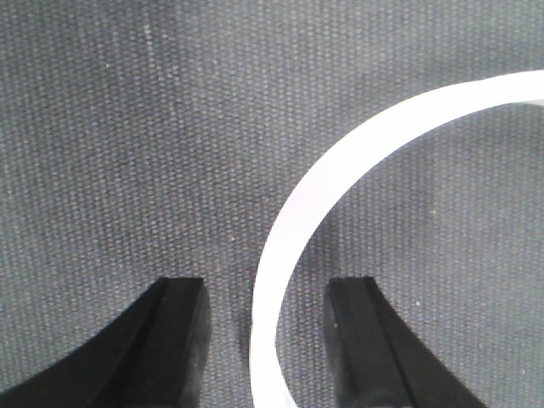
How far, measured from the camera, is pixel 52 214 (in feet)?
0.454

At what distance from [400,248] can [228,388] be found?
7.9 centimetres

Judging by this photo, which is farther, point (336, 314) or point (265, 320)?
point (265, 320)

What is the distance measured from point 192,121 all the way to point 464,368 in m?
0.129

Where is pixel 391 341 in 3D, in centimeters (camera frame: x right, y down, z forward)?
(2.5, 3.1, 8.3)

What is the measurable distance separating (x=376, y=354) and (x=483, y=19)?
0.107m

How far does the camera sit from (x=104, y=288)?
5.66 inches

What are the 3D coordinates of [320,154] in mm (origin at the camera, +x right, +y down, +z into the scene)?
(19, -10, 135)

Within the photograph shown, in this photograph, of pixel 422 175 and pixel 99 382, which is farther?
pixel 422 175

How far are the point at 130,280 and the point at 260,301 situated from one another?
49 millimetres

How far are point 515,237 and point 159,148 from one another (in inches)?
4.83

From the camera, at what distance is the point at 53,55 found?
5.04 inches

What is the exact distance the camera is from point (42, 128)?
132 mm

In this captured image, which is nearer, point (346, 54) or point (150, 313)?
point (150, 313)

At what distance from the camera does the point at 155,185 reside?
13.6cm

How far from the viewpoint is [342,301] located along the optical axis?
0.095 metres

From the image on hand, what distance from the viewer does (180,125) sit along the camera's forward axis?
13.3 centimetres

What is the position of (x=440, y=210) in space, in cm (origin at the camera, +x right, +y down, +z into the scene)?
(6.0, 0.8, 14.1)

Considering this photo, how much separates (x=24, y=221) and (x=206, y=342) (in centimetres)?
7.9

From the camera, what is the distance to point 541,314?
0.490 ft

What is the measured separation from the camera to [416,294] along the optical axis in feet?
0.480

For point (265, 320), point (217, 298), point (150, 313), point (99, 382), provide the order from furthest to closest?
point (217, 298) → point (265, 320) → point (150, 313) → point (99, 382)

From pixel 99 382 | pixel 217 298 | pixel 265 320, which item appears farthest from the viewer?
pixel 217 298
